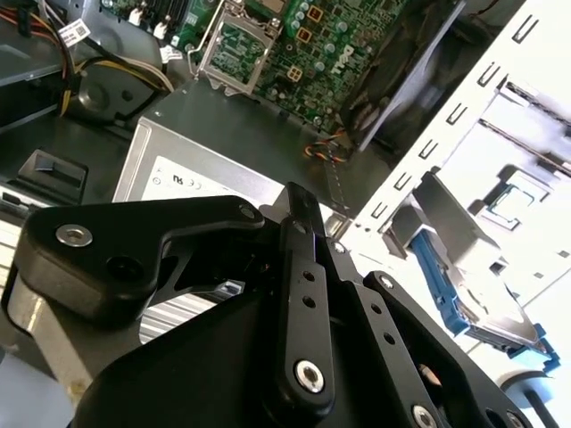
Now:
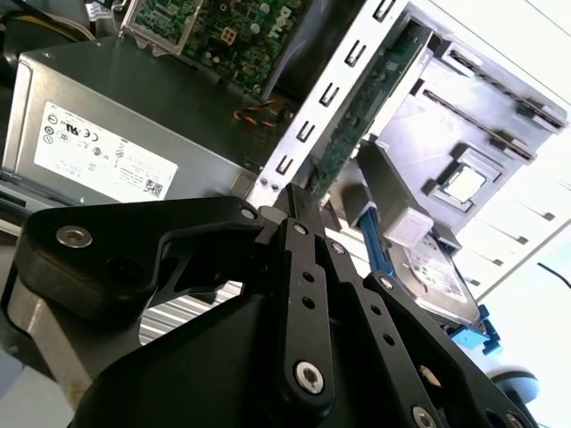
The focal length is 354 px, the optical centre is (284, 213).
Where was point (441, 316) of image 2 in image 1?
[503, 337]
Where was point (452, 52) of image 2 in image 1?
[509, 83]
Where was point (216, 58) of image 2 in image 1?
[281, 94]
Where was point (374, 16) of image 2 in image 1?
[478, 82]
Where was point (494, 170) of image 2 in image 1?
[541, 190]
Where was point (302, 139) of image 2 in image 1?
[399, 188]
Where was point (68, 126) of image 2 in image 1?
[174, 177]
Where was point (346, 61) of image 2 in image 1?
[447, 120]
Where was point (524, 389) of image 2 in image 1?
[541, 388]
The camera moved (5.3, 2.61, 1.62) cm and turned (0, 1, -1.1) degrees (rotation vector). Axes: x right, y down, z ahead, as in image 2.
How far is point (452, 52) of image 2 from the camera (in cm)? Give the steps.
Match in image 1: (509, 83)
Lens distortion: small
Without the rotation = (509, 83) rotated by (0, -1, 1.1) degrees = (503, 89)
Shift in x = 503 - 452 = 51 px
Pixels from centre = 503 - 284 = 219 px
Depth = (focal length * move right - pixels from centre * move ahead) / shift = (354 * 5.3 - 219 * 1.62) / 51 = (1876.2 - 354.78) / 51 = 1521.42 / 51 = 29.8 cm
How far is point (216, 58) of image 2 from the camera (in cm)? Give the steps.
Match in image 1: (281, 94)
Lens distortion: small
Without the rotation = (281, 94) rotated by (0, -1, 1.1) degrees = (277, 94)
Shift in x = 277 - 216 = 61 px
Pixels from centre = 277 - 284 = -7 px
Depth = (focal length * move right - pixels from centre * move ahead) / shift = (354 * 5.3 - (-7) * 1.62) / 61 = (1876.2 - (-11.34)) / 61 = 1887.54 / 61 = 30.9 cm
